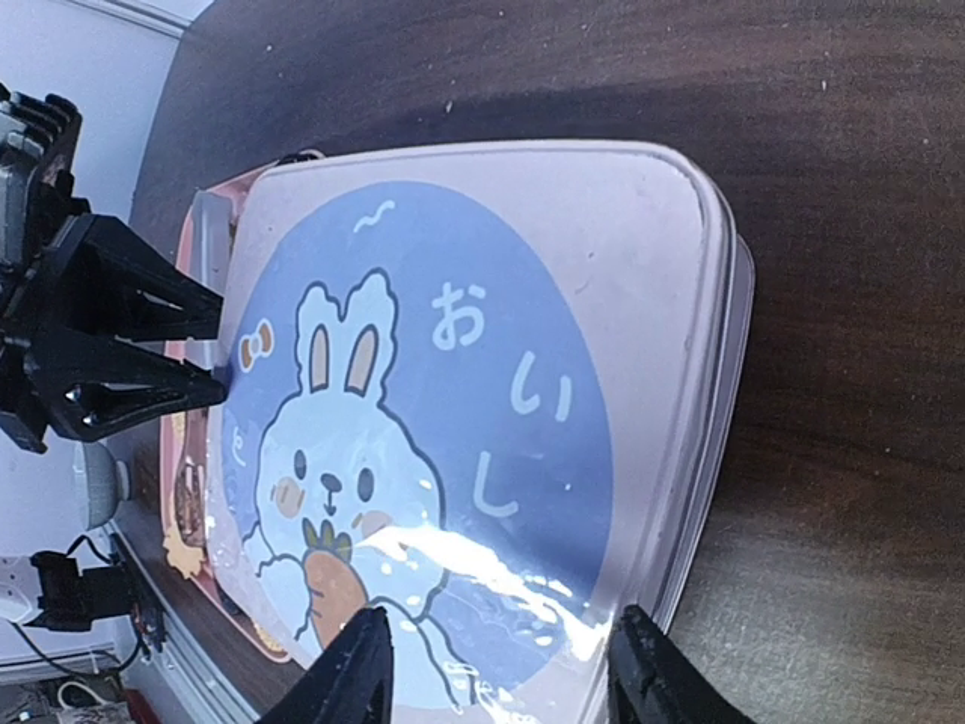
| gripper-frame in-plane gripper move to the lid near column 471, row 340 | Left by 0.006 m, up by 0.043 m. |
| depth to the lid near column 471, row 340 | 0.120 m. |
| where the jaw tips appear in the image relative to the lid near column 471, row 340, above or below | Below. |
